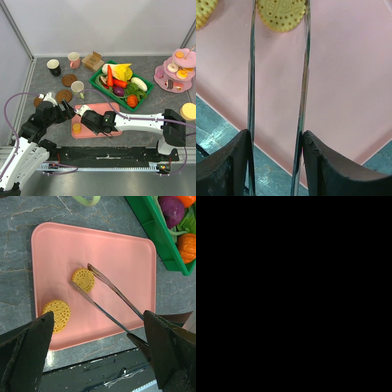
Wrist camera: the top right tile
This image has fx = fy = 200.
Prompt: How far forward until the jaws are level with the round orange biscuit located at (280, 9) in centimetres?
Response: 11.2 centimetres

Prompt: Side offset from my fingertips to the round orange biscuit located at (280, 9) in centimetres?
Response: right 0.5 centimetres

